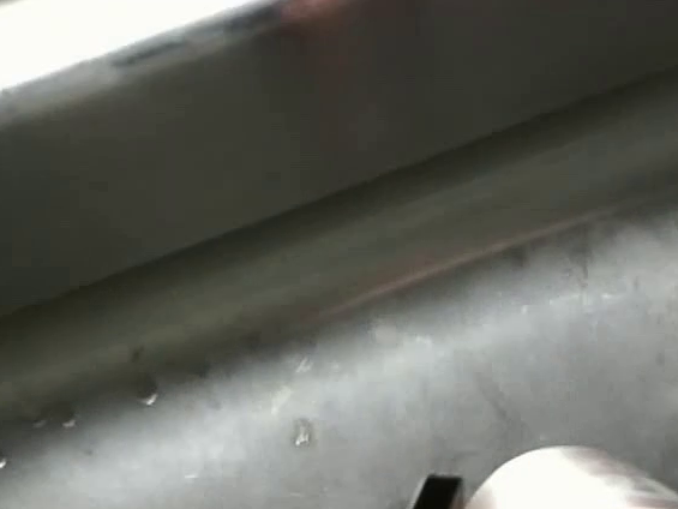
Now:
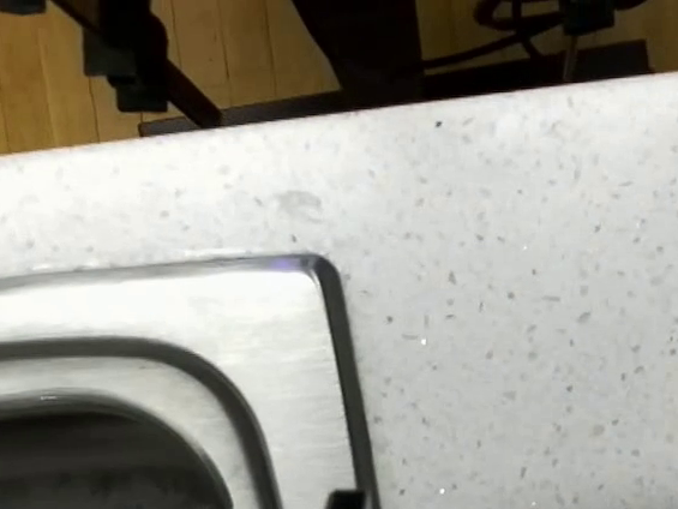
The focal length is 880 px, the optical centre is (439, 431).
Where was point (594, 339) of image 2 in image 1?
out of view
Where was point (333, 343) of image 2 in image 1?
out of view
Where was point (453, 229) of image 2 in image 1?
out of view
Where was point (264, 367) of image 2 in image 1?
out of view
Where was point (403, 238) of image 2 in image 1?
out of view
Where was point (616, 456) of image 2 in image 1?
out of view
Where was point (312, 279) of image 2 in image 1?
out of view
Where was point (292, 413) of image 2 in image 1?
out of view
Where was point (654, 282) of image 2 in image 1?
out of view
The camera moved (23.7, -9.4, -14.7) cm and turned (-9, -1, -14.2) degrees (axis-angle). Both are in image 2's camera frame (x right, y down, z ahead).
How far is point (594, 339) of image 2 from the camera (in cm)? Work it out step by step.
Same point in image 1: out of view, so can't triangulate
Estimated depth ≈ 29.2 cm
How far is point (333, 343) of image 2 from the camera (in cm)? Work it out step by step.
Same point in image 1: out of view, so can't triangulate
Estimated depth ≈ 28.1 cm
